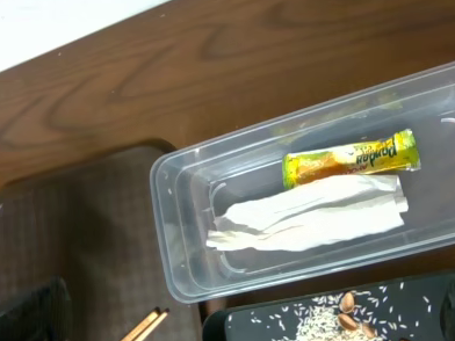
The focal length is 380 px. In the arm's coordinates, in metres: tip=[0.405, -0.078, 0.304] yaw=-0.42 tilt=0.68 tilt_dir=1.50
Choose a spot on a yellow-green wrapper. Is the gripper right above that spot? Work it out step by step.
Yellow-green wrapper: at (389, 153)
Going straight down, the gripper lands at: (331, 266)
Gap right in the picture ≈ 0.061 m
Gap up in the picture ≈ 0.107 m
Picture right, in the arm's axes = (cos(yaw), sin(yaw)) = (cos(-0.42), sin(-0.42)) = (0.913, -0.408)
Picture up, in the arm's axes = (-sin(yaw), cos(yaw)) = (0.408, 0.913)
Move = gap right · picture right + gap up · picture up = 0.061 · (0.913, -0.408) + 0.107 · (0.408, 0.913) = (0.099, 0.073) m
New position = tip + move = (0.405, -0.078) + (0.099, 0.073) = (0.504, -0.005) m
Distance to move = √(0.099² + 0.073²) = 0.123 m
Lined up (within 0.02 m)? 0.123 ≥ 0.02, so no
